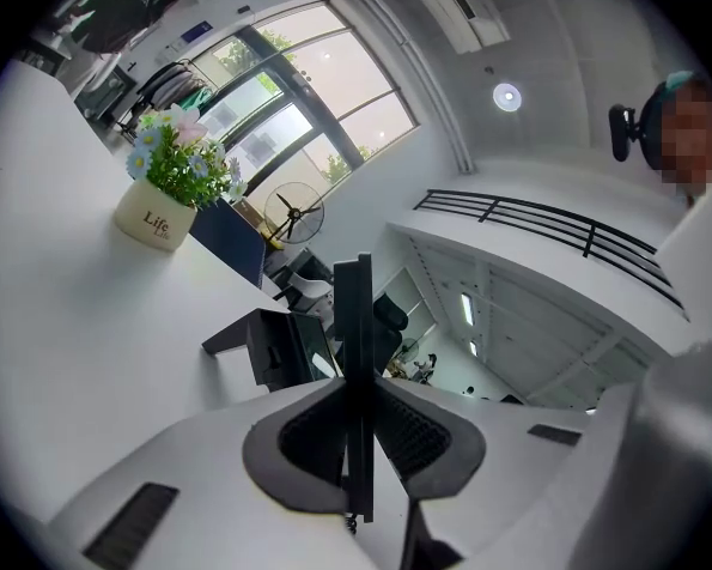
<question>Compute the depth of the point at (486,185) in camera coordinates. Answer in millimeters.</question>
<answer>2862</answer>
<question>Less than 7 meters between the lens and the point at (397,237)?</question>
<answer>yes</answer>
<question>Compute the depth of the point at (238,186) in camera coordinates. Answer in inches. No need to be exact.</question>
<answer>9</answer>
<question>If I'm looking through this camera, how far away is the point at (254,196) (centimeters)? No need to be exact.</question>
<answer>267</answer>
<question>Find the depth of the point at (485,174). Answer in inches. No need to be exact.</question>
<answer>122</answer>
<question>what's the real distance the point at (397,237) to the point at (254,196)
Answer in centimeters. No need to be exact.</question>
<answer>291</answer>
